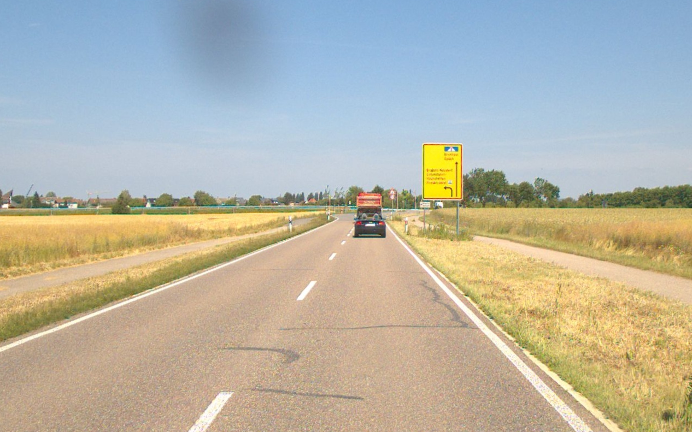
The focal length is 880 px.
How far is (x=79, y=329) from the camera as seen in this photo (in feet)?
38.6

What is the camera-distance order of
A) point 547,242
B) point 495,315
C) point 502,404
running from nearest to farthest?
point 502,404 < point 495,315 < point 547,242

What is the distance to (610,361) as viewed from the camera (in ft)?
28.8

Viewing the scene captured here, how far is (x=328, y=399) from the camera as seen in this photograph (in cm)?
722

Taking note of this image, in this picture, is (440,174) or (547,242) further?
(440,174)

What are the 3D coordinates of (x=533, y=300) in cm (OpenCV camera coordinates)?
(330, 142, 1539)

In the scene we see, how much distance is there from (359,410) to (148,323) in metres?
6.04

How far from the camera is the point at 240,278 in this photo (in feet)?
65.7

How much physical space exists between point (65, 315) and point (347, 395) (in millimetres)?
7016

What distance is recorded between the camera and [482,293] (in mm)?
15715

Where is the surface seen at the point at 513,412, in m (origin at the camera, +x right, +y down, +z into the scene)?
(1.29, 1.45, 6.78)

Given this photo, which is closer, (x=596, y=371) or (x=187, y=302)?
(x=596, y=371)

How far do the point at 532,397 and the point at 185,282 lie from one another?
13.3 metres

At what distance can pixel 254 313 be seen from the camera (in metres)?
13.2

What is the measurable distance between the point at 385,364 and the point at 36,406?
3321 mm

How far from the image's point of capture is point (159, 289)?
1749 centimetres

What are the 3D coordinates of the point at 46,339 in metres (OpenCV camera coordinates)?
(-3.59, 1.42, 10.79)

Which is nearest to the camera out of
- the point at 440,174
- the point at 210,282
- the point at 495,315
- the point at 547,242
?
the point at 495,315

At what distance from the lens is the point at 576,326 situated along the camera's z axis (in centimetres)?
1148

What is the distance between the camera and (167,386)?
7.83 meters

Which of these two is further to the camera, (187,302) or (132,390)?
(187,302)

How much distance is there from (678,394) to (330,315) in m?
6.48

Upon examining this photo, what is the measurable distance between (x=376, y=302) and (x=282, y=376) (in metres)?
6.52
